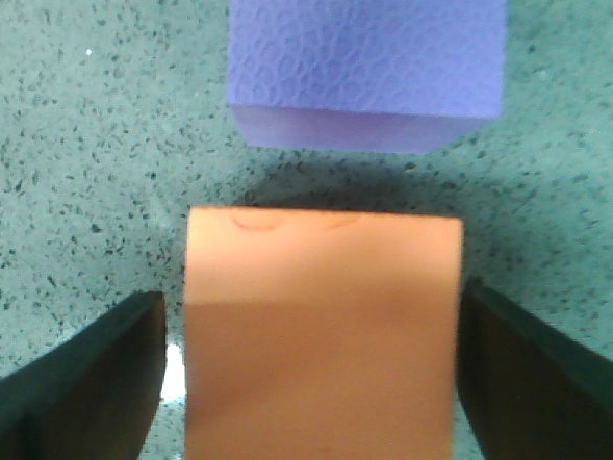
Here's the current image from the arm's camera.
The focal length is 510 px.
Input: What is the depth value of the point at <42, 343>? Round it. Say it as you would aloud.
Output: Seventeen centimetres.
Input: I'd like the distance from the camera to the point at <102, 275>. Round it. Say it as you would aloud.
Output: Seventeen centimetres.
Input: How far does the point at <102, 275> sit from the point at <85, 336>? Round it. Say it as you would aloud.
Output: Nine centimetres.
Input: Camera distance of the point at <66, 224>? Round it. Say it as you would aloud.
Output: Seventeen centimetres.
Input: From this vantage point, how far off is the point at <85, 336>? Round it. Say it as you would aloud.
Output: Nine centimetres.
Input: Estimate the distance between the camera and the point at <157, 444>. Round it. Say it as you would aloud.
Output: Seventeen centimetres.
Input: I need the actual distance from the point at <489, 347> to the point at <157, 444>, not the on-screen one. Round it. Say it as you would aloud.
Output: Twelve centimetres.
